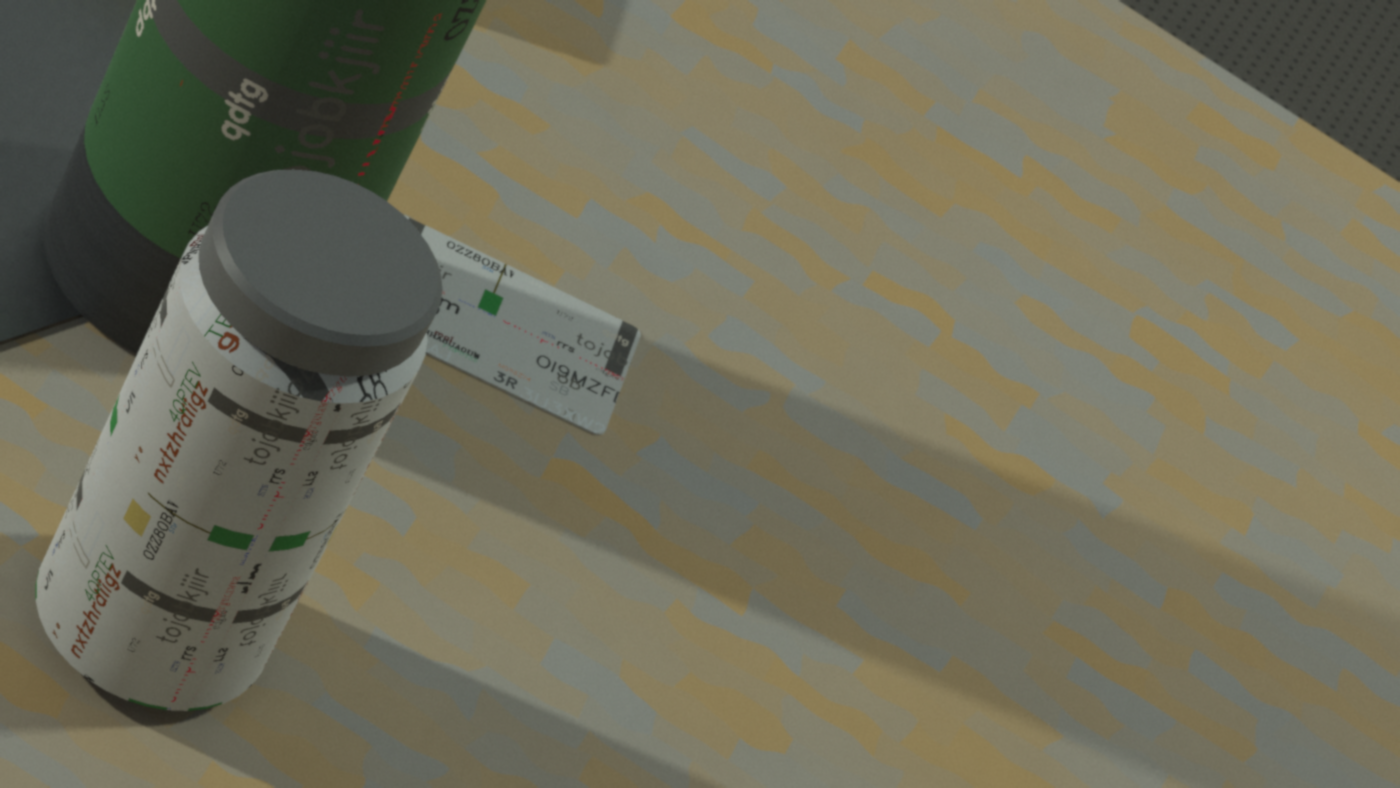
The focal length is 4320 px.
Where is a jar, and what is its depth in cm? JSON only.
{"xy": [238, 439], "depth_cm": 108.0}
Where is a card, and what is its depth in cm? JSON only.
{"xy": [527, 336], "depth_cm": 131.8}
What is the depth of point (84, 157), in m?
1.233
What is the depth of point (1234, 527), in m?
1.394
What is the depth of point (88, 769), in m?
1.131
